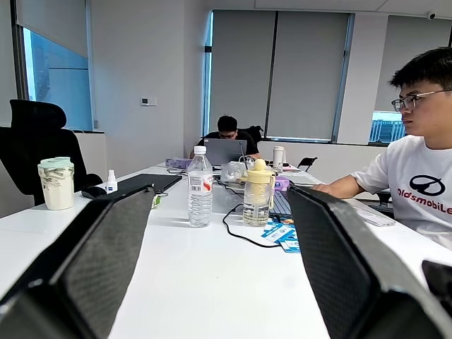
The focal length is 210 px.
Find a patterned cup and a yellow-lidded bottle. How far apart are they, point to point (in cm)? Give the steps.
Patterned cup: pixel (55, 182), depth ≈ 66.6 cm
Yellow-lidded bottle: pixel (256, 193), depth ≈ 65.3 cm
Difference across the image ≈ 62.3 cm
Depth difference = 66.6 − 65.3 = 1.3 cm
Distance = √(difference across the image² + depth difference²) = √(62.3² + 1.3²) = 62.3 cm
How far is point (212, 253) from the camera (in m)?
0.486
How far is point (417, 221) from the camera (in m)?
0.763
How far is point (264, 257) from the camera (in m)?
0.486
